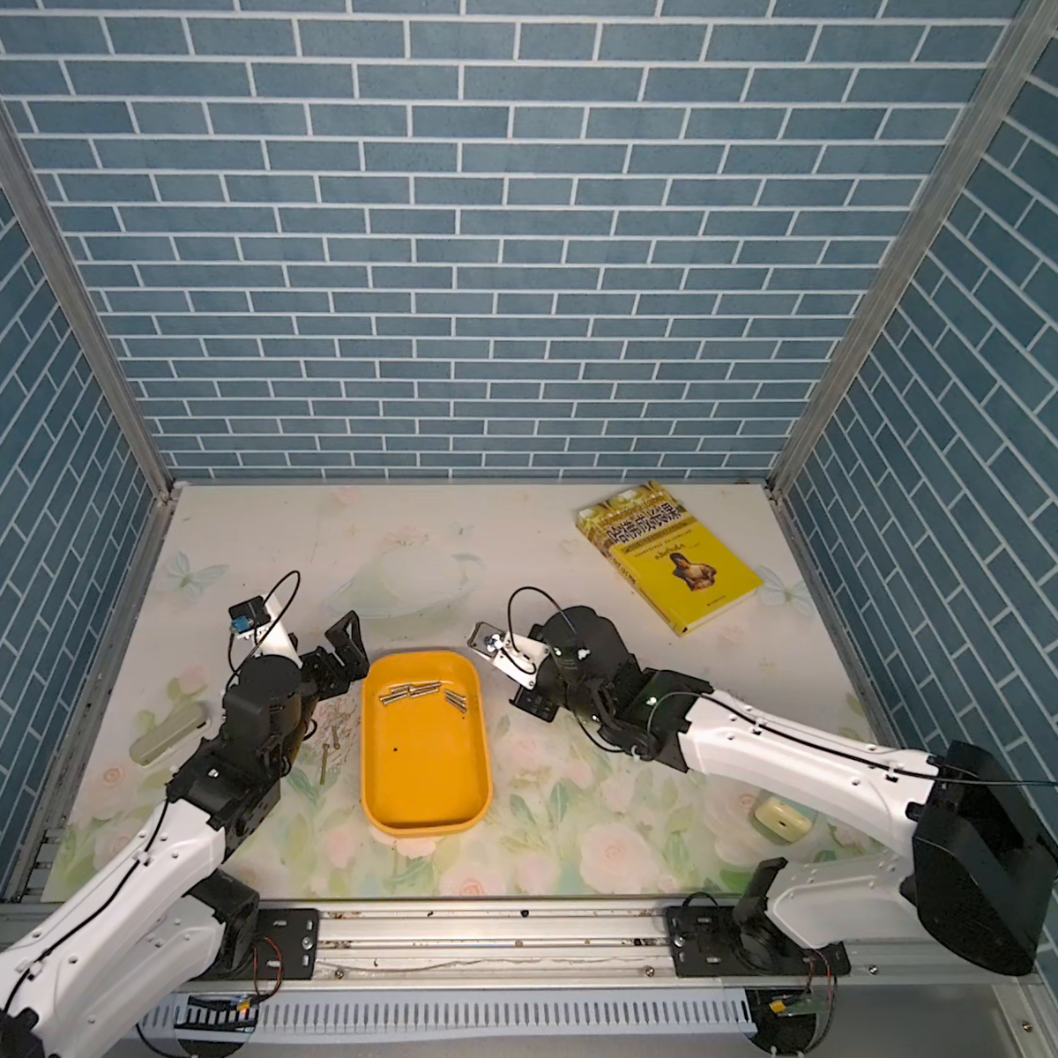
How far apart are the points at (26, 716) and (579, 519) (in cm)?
89.0
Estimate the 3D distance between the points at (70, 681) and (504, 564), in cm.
69.9
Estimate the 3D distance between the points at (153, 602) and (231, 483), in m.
0.296
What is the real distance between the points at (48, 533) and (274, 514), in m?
0.363
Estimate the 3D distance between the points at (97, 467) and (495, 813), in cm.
82.0
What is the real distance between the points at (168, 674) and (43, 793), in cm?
22.3
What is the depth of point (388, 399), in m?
1.128
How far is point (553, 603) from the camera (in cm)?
60.6
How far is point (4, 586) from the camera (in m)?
0.824
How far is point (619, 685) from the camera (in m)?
0.628
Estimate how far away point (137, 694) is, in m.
0.957
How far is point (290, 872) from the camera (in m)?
0.805
